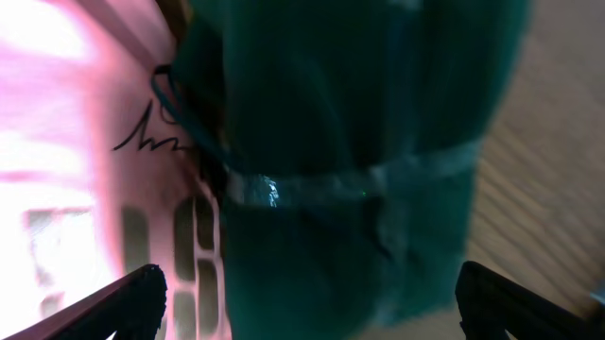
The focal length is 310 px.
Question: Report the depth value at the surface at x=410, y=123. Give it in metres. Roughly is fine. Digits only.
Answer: 0.12

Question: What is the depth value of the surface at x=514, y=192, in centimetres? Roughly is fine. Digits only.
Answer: 19

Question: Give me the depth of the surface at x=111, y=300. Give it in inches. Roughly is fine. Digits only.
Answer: 3

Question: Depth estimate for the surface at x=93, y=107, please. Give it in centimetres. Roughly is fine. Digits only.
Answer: 10

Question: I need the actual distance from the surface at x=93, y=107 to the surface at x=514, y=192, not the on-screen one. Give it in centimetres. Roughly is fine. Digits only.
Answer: 23

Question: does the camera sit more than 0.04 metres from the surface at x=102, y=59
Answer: yes

